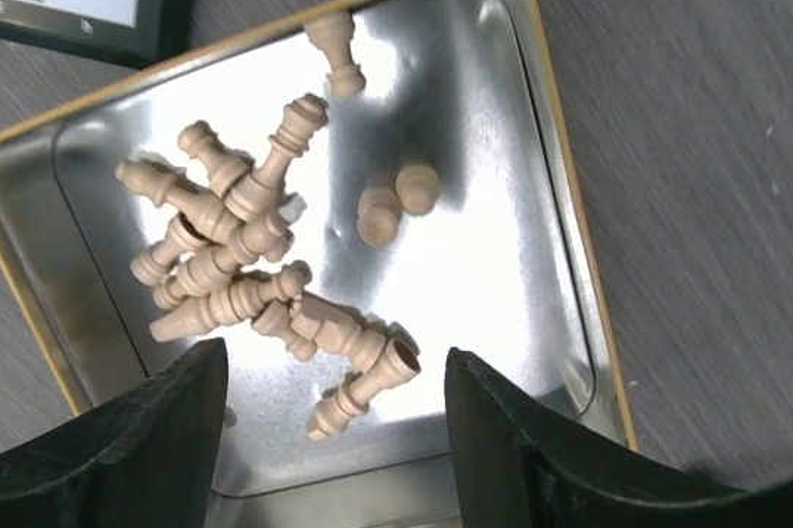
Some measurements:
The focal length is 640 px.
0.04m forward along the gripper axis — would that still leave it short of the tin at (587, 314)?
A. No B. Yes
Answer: B.
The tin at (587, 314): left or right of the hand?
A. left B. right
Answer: B.
